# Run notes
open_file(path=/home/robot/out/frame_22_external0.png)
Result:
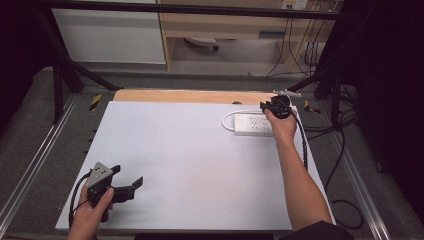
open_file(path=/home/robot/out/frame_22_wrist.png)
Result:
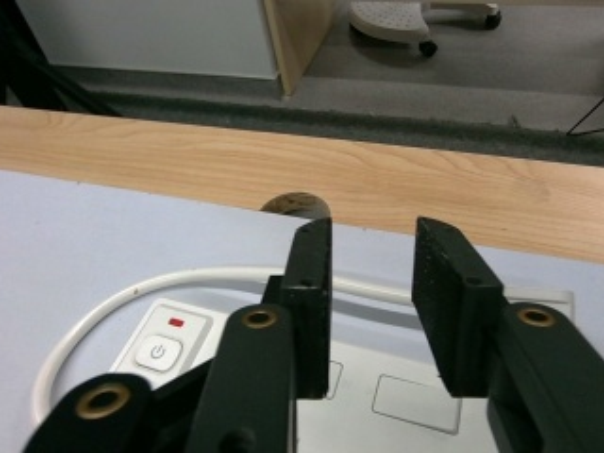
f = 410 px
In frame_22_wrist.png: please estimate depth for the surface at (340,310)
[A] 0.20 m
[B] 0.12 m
[A]
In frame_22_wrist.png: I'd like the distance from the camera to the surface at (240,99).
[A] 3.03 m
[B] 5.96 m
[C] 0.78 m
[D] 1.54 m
[D]
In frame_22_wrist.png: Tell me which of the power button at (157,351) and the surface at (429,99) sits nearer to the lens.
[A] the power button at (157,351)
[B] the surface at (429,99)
[A]
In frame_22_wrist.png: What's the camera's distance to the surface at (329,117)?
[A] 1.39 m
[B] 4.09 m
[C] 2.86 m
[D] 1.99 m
[A]
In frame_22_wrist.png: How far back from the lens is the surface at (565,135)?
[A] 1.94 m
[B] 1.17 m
[B]
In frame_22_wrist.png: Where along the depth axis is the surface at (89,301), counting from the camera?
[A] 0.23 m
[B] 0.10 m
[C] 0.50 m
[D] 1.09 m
[A]
